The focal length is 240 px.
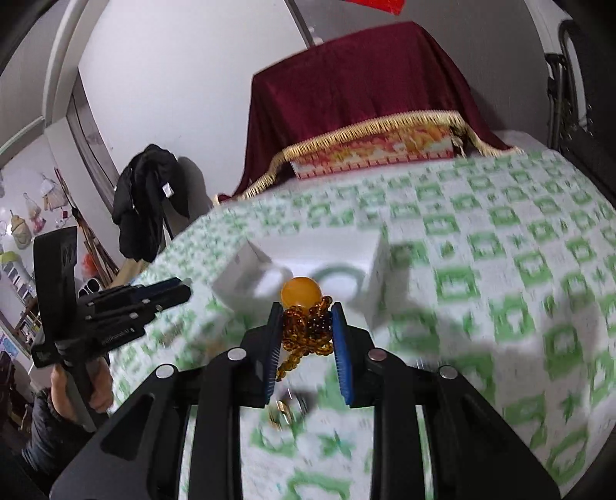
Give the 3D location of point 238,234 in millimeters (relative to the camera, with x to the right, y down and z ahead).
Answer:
(-131, -33, 451)

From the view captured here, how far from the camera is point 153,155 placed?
0.842 m

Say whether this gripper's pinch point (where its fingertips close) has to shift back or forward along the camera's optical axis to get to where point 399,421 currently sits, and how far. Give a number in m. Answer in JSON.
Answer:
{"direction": "back", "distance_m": 0.084}

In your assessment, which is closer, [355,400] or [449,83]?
[355,400]

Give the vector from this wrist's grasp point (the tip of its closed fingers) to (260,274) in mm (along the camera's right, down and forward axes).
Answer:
(-63, -5, 187)

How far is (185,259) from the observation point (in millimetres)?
459

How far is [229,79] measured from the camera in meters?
0.681

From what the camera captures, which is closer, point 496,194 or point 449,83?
point 496,194

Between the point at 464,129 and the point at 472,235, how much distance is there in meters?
0.314

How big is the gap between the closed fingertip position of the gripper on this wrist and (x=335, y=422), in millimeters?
92

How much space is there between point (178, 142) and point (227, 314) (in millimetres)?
1062

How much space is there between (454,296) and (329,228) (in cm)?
20.5

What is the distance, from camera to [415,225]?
0.275 metres

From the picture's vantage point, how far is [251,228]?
0.451 metres

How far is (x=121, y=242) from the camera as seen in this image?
0.929 metres

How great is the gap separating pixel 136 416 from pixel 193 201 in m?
1.302

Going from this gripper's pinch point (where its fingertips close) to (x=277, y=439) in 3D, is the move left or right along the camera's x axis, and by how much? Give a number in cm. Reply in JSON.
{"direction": "left", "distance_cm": 2.3}

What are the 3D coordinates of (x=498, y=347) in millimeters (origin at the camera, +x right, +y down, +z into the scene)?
(148, 74, 125)

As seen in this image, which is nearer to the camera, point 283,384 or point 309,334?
point 309,334

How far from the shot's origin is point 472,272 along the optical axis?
18.8cm

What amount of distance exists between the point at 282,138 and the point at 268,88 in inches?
5.31

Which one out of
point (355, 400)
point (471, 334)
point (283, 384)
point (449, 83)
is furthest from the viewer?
point (449, 83)

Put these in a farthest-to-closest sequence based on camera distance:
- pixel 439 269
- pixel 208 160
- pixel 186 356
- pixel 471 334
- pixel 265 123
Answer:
pixel 208 160 → pixel 265 123 → pixel 186 356 → pixel 439 269 → pixel 471 334

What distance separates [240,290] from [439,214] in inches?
11.06

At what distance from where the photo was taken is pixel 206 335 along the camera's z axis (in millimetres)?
257

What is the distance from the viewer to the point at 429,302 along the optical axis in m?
0.189

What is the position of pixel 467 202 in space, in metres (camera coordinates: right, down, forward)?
(0.226, -0.068, 0.268)
